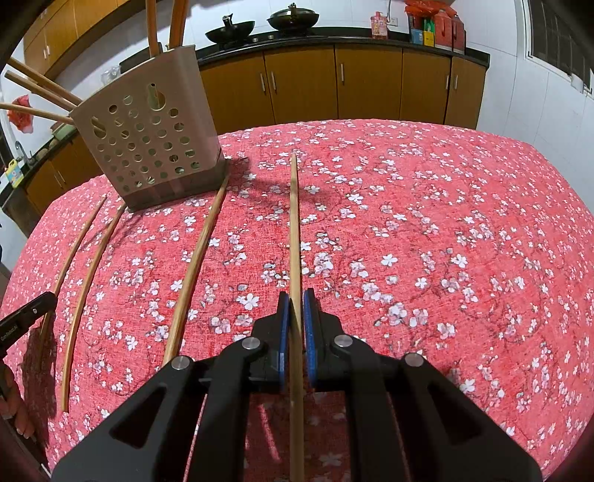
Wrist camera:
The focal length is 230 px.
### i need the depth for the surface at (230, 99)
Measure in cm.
Approx. 107.6 centimetres.

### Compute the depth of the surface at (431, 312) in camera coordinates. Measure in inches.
Approx. 4.5 inches.

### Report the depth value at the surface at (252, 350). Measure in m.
Approx. 0.074 metres.

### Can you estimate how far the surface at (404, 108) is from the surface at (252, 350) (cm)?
Approx. 157.9 centimetres.

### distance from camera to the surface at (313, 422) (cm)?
Approx. 8.6 centimetres.

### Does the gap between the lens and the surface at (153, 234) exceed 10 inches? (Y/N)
N.

